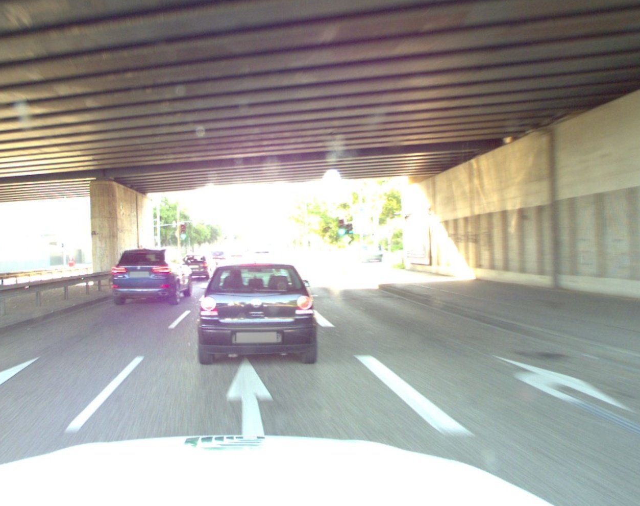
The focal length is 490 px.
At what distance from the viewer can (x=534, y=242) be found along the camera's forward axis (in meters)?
16.5

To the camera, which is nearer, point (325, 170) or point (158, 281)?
point (158, 281)

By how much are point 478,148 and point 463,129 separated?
12.8 ft

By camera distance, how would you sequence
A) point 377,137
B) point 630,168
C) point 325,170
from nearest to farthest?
point 630,168 < point 377,137 < point 325,170

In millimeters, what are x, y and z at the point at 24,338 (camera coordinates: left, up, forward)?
(5437, -1569, 8215)

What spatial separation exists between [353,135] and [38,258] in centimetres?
4949

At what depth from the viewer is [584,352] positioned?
26.6 ft

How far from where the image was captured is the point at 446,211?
77.2ft

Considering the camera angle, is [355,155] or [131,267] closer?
[131,267]

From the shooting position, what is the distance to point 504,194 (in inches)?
718

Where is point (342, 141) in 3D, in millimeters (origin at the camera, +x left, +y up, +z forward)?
(-630, 3857, 17912)

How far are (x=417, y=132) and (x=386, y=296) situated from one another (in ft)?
18.4

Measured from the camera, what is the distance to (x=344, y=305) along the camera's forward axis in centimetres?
1427

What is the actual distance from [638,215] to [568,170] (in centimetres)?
272

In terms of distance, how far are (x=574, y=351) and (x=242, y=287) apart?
506 centimetres

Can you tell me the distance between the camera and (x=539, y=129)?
15.1m

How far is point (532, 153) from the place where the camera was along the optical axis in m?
16.4

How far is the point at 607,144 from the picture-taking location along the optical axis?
1323 centimetres

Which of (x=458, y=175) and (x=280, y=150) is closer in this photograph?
(x=280, y=150)

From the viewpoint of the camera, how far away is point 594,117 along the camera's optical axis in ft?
44.7

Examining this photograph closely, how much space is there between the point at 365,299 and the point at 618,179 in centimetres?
680

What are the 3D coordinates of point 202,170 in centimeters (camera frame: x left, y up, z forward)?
(536, 367, 2154)

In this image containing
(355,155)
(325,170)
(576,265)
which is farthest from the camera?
(325,170)
